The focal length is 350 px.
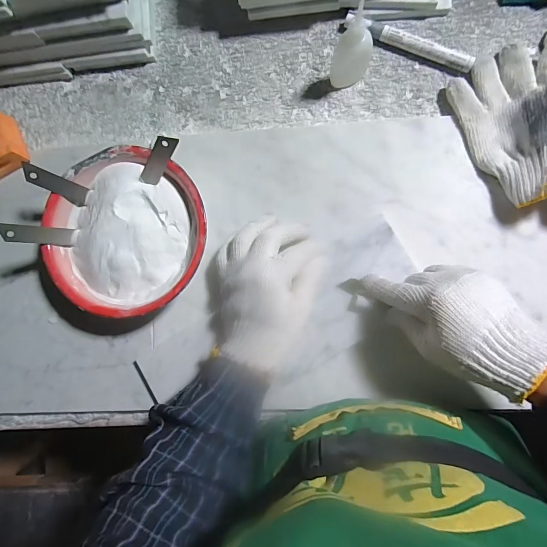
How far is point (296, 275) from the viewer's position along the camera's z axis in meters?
0.33

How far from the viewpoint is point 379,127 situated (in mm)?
378

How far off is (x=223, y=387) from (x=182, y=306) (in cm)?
11.8

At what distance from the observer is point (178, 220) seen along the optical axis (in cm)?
36.3

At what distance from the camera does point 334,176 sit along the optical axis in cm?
38.0

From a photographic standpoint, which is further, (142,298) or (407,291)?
(142,298)

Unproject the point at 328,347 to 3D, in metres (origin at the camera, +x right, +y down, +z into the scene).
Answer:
(0.057, 0.076, 0.365)

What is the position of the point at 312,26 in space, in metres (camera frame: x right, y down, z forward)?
(0.044, -0.282, 0.404)

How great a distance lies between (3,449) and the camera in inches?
32.11

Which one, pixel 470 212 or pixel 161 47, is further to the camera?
pixel 161 47

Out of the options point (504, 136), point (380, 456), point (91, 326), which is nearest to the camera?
point (380, 456)

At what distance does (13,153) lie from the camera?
1.286 ft

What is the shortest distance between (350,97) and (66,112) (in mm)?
336

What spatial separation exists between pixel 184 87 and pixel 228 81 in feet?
0.17

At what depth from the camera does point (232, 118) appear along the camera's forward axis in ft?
1.33

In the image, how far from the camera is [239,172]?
1.254 ft

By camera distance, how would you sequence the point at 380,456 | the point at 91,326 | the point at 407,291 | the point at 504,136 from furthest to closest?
the point at 91,326
the point at 504,136
the point at 407,291
the point at 380,456

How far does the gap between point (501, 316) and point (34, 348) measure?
1.551ft

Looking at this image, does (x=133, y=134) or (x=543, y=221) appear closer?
(x=543, y=221)

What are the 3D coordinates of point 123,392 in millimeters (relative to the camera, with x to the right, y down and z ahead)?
(-164, 130, 387)

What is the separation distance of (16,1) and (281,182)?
309 millimetres

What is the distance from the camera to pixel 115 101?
0.42 metres

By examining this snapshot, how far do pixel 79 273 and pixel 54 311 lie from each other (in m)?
0.07
